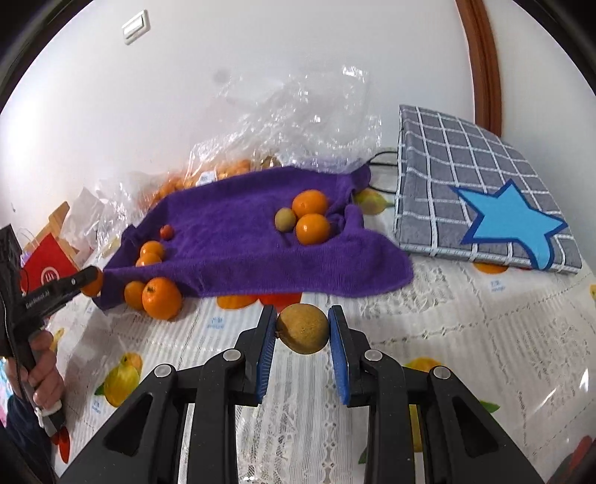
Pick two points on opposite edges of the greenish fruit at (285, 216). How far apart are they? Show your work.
Actual size: about 2.7 cm
Edge pixels: (285, 207), (285, 232)
Apparent size = 232 - 207 = 25 px
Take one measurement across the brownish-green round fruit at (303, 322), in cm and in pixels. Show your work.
Actual size: about 2.5 cm
Edge pixels: (303, 303), (303, 354)
Apparent size = 354 - 303 = 51 px
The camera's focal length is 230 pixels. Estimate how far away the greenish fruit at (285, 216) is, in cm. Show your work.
Depth = focal length * actual size / apparent size = 230 * 2.7 / 25 = 24.8 cm
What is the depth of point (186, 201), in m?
0.367
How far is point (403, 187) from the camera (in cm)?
24.6
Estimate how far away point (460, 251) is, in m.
0.164
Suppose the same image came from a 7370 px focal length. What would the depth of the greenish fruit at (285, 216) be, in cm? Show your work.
Depth = focal length * actual size / apparent size = 7370 * 2.7 / 25 = 796.0 cm
